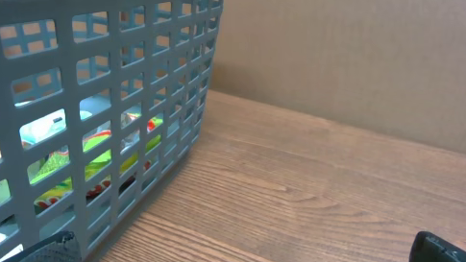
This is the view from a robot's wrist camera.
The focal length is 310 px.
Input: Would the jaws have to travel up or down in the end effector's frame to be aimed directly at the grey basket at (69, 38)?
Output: It's up.
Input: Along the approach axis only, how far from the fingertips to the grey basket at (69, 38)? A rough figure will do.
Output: Something like 11cm.
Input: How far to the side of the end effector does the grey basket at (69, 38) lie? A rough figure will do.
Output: Around 10cm left.
